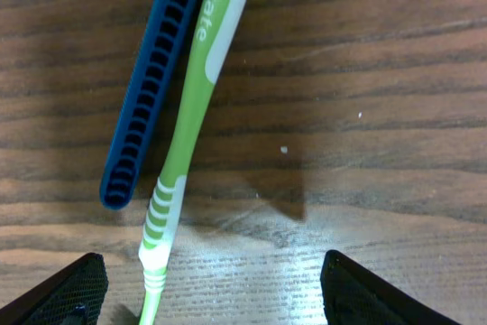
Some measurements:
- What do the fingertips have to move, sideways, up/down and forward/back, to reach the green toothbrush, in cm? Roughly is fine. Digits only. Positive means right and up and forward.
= [+0, +7, +2]
